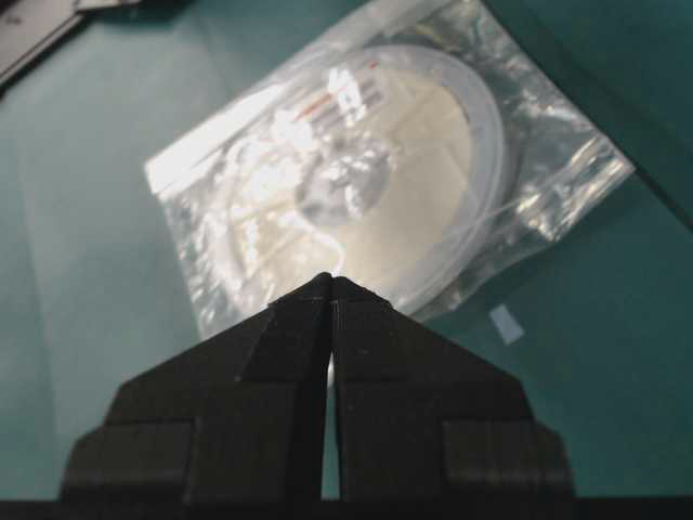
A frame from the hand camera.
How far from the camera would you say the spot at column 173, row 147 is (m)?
0.48
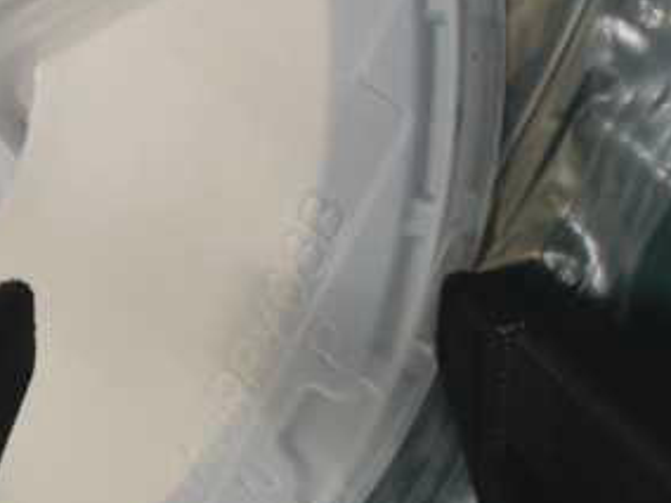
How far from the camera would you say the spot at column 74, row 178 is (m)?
0.19
